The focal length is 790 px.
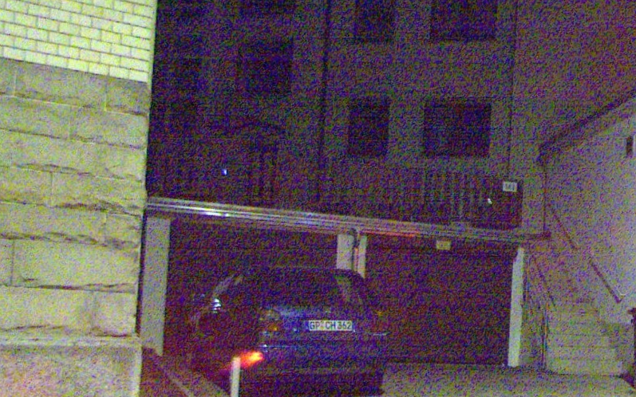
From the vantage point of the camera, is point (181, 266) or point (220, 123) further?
point (220, 123)

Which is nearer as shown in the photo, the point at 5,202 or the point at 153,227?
the point at 5,202

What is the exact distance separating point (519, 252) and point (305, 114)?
788cm

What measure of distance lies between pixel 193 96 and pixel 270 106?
2.03m

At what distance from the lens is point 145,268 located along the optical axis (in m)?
12.6

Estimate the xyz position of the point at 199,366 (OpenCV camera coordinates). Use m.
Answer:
(-1.51, 2.14, 10.79)

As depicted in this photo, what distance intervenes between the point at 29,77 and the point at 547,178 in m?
11.9

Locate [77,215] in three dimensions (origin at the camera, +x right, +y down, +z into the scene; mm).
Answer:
(-1613, 132, 6000)

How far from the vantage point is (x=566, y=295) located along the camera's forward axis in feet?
42.6

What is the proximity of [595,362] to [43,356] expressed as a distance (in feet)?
27.7

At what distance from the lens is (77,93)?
602cm

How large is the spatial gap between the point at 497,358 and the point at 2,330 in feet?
30.5

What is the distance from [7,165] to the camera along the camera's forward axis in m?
5.86

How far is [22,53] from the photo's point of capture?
236 inches

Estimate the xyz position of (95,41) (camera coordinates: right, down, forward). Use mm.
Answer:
(-1487, -1033, 6092)

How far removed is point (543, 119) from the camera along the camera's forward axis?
17.0 m

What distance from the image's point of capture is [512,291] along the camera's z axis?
44.0 feet

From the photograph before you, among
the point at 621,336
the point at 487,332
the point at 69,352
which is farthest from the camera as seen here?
the point at 487,332

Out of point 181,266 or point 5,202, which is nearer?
point 5,202

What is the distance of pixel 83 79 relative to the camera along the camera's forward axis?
19.8 ft

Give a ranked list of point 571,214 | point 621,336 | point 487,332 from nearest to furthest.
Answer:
point 621,336
point 487,332
point 571,214

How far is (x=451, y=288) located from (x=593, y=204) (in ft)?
9.41

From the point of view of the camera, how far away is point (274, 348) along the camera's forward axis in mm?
8085
